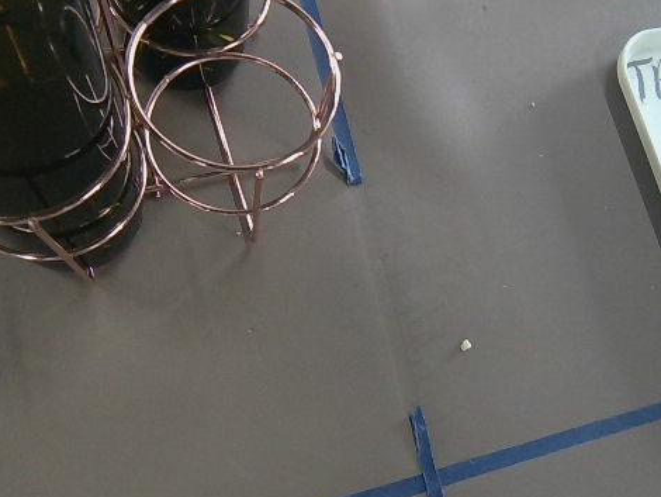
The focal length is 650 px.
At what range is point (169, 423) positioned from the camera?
34.4 cm

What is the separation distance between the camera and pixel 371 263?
1.264 feet

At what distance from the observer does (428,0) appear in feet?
1.44

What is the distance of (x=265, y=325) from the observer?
365mm

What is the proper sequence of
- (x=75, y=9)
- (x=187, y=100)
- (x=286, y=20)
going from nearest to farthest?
1. (x=75, y=9)
2. (x=187, y=100)
3. (x=286, y=20)

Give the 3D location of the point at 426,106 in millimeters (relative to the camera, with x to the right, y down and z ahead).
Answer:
(62, -91, 418)

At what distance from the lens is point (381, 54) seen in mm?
422

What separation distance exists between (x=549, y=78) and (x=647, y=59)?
7.9 centimetres

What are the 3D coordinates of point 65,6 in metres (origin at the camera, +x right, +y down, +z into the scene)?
(-0.078, -0.071, 0.198)

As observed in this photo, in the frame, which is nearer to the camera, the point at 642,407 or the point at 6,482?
the point at 6,482

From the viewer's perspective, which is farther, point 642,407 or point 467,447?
point 642,407

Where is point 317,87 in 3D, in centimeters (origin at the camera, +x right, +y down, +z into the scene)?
(-0.8, -9.9, 40.8)

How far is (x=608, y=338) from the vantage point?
0.40 meters

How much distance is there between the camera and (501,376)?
1.251 feet

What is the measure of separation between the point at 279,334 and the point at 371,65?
0.18m

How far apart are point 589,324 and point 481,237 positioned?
87mm

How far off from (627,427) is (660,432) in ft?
0.07

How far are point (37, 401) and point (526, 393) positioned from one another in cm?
26.9

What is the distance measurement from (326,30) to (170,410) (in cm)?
24.9

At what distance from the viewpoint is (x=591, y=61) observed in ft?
1.47

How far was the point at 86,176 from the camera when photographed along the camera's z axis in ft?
0.88

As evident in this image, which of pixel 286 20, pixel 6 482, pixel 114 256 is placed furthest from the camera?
pixel 286 20

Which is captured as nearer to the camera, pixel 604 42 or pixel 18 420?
pixel 18 420
